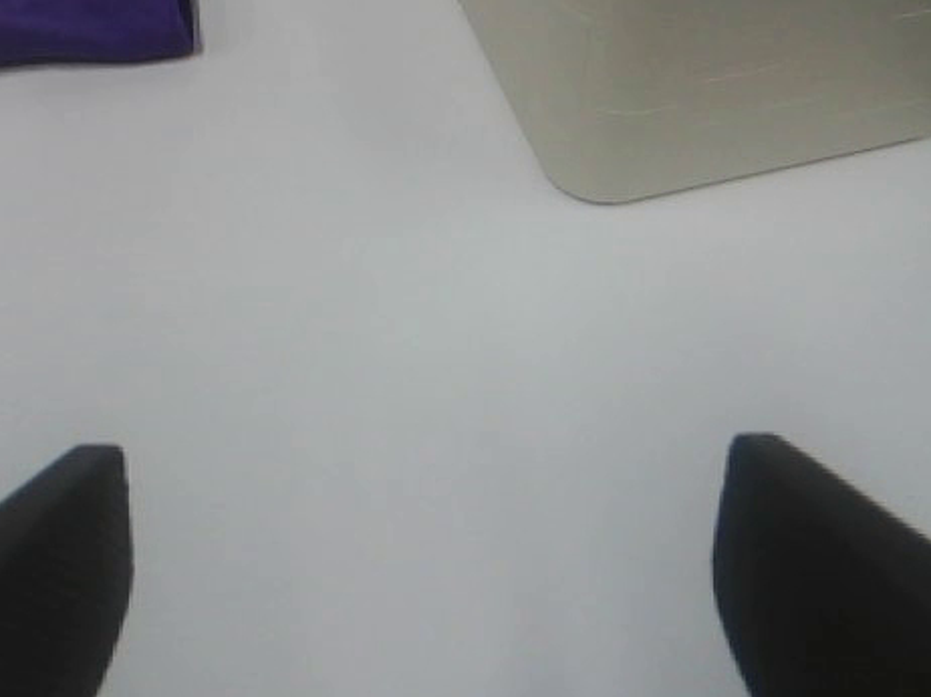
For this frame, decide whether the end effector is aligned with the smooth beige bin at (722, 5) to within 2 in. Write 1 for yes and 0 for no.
0
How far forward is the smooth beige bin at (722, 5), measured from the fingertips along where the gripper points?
The smooth beige bin at (722, 5): 27.4 cm.
